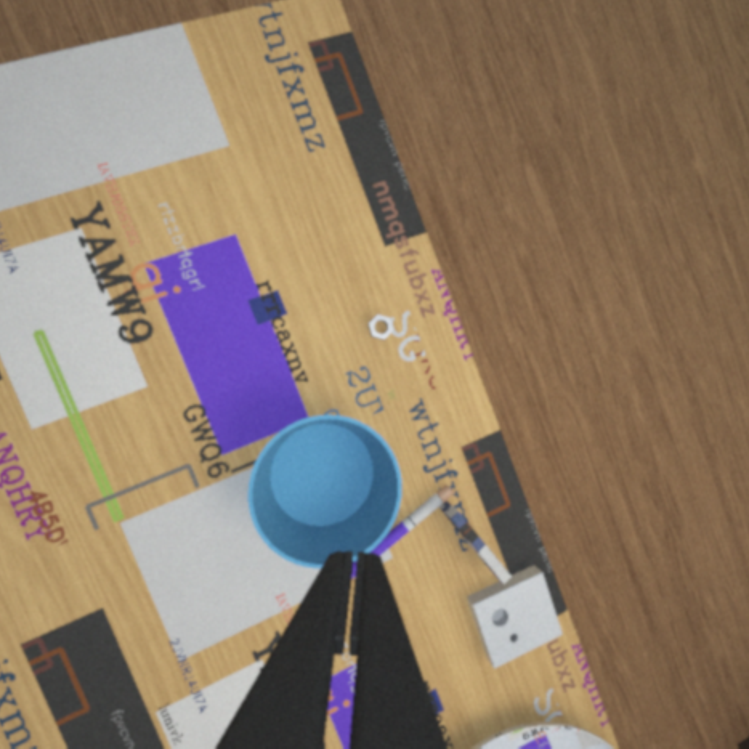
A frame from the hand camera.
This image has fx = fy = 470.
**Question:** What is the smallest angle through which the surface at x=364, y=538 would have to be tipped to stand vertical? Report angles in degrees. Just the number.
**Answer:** 9

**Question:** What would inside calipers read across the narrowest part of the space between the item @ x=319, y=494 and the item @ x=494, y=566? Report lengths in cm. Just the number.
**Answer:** 6

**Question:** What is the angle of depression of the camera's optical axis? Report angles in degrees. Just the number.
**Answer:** 80

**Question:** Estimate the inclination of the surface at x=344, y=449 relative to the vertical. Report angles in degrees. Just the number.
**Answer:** 90

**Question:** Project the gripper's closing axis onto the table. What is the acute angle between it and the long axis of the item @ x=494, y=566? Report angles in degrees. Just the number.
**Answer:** 49

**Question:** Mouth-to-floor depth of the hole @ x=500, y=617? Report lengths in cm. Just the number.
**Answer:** 1

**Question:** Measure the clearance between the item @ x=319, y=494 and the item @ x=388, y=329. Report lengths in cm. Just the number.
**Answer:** 8

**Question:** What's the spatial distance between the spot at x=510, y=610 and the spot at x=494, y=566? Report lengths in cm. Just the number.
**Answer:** 6

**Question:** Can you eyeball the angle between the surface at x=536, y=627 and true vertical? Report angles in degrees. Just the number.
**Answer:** 90

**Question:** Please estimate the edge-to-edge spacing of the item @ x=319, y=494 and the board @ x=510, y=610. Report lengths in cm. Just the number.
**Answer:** 13

